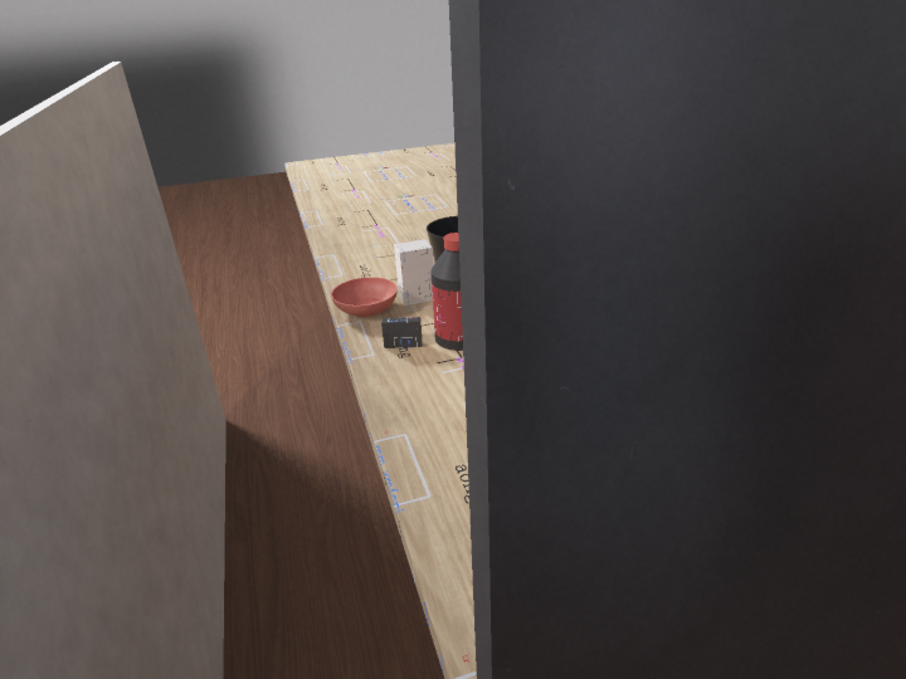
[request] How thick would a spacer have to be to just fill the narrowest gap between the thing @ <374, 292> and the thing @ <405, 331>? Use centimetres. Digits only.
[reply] 6.1
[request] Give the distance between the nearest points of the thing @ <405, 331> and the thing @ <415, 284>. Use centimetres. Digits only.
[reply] 11.1
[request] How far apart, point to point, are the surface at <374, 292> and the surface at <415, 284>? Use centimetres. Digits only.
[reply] 7.5
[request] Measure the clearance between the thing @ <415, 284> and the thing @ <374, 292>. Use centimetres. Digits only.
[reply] 0.8
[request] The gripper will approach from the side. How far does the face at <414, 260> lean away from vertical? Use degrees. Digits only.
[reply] 0
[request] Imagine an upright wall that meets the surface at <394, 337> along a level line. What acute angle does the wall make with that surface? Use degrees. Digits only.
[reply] 0
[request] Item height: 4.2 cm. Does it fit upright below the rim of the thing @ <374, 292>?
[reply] no
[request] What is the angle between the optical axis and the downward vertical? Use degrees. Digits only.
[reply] 60
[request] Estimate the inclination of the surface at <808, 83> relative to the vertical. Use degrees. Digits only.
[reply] 0
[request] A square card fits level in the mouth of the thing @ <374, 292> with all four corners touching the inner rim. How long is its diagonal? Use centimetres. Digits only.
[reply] 9.5
